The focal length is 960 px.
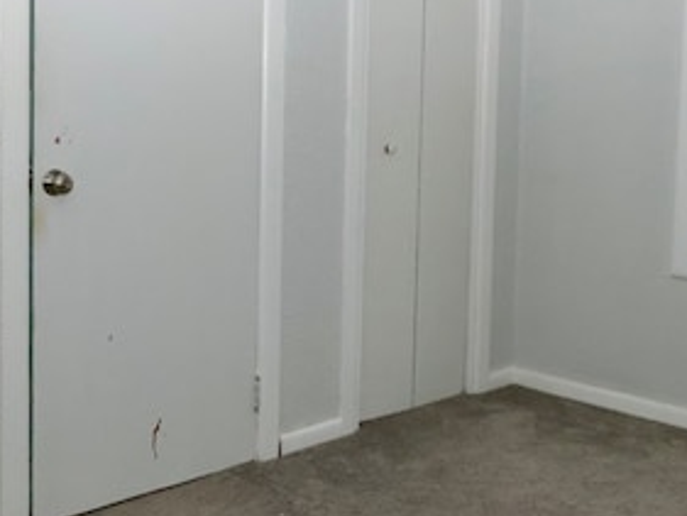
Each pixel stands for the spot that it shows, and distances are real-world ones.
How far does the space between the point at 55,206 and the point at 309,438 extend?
4.07 feet

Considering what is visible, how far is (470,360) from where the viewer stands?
12.9 feet

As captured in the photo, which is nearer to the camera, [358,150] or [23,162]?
[23,162]

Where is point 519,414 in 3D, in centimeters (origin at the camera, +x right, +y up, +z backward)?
(66, -58, -372)

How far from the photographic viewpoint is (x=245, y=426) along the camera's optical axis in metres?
3.11

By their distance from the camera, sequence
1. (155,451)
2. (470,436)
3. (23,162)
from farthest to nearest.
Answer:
(470,436) > (155,451) > (23,162)

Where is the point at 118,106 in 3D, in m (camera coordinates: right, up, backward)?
(-0.62, 0.42, -2.63)

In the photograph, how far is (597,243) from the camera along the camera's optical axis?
380 cm

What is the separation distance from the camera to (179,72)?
2.75 m

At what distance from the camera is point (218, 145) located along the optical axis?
2.89 metres

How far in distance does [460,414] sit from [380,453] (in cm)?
53

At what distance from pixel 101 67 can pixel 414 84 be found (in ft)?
4.37

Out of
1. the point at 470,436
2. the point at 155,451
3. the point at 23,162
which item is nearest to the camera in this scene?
the point at 23,162

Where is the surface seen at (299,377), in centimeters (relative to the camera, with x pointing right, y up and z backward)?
(-15, -39, -326)

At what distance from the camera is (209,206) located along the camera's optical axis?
2.89 m

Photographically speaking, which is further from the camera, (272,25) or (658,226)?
(658,226)

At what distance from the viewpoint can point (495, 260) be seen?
13.0 ft

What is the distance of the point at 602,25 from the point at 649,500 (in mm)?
1760

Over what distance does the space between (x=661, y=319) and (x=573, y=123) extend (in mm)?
816

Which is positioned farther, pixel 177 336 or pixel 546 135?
pixel 546 135

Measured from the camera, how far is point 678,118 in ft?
11.5

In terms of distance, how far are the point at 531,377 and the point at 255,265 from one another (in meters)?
1.53

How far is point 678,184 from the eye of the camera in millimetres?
3547
